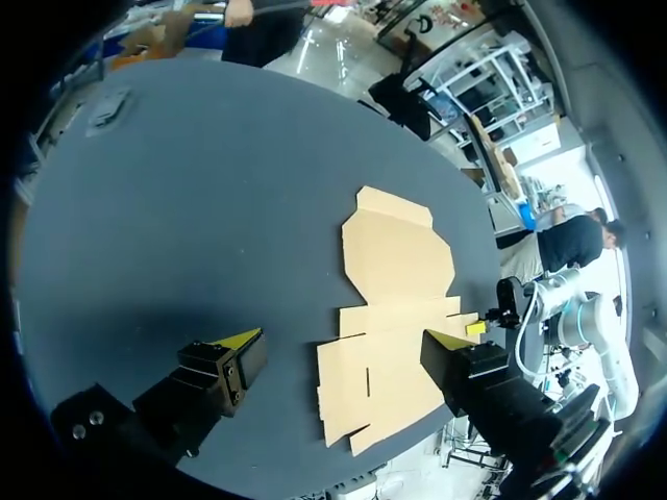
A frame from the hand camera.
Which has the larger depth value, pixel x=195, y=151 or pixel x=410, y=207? pixel x=410, y=207
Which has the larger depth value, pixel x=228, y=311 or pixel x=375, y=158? pixel x=375, y=158
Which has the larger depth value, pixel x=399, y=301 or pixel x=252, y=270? pixel x=399, y=301
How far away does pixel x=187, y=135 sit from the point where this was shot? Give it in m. 0.20m
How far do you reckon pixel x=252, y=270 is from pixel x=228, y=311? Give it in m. 0.05m
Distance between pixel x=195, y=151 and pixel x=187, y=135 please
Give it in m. 0.03m
